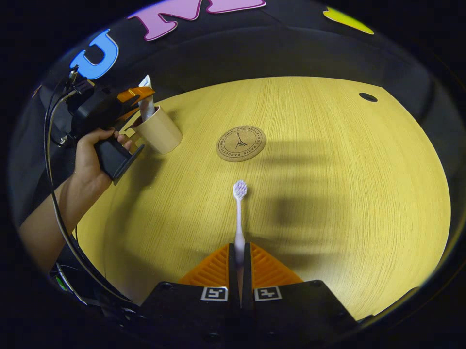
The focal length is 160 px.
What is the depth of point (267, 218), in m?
0.18
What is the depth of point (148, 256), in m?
0.20
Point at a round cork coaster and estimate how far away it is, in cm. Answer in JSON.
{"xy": [242, 142], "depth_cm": 26.9}
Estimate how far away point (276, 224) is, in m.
0.18
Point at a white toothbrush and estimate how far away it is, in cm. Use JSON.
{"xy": [240, 189], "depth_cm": 19.4}
